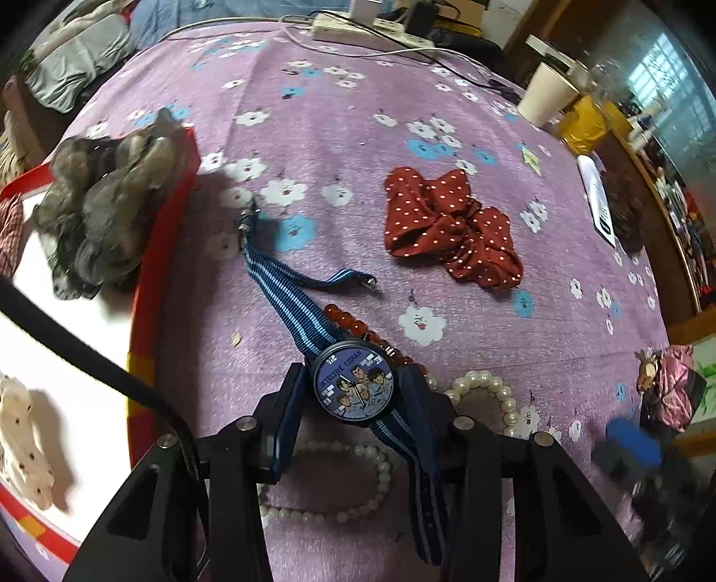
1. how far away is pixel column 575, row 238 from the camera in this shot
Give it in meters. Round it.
0.23
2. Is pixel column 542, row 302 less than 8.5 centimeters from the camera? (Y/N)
N
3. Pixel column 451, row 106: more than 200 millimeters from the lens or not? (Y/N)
Y
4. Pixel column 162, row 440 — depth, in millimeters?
62
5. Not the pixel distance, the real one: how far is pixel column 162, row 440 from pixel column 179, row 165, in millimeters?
112
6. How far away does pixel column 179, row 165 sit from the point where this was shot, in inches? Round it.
4
